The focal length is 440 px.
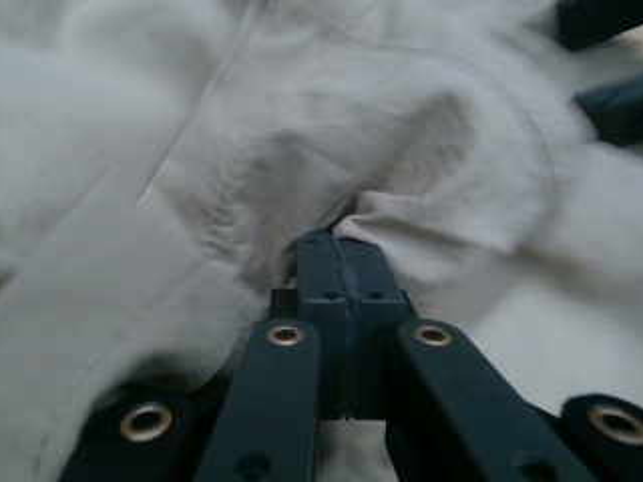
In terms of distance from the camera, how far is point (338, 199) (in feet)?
0.407

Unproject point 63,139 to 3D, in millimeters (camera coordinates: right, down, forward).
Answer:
(-74, -29, 120)

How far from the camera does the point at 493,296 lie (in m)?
0.125

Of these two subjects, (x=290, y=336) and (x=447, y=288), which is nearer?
(x=290, y=336)

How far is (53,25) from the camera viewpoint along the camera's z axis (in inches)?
5.51

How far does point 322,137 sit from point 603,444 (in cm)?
9.2

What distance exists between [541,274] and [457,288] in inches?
1.20

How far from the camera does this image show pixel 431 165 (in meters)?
0.123

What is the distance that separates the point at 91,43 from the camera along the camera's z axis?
5.48 inches

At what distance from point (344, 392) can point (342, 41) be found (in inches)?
4.77

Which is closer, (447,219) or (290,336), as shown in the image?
(290,336)

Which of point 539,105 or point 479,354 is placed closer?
point 479,354

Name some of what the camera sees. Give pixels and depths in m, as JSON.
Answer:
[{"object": "beige shorts", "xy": [165, 151], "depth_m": 0.127}]

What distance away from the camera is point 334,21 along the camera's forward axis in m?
0.156

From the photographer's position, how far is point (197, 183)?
12.1 cm

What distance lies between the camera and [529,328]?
0.122 metres

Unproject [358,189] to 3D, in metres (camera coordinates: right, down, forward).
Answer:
(0.010, -0.015, 0.126)

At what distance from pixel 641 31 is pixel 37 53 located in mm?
236
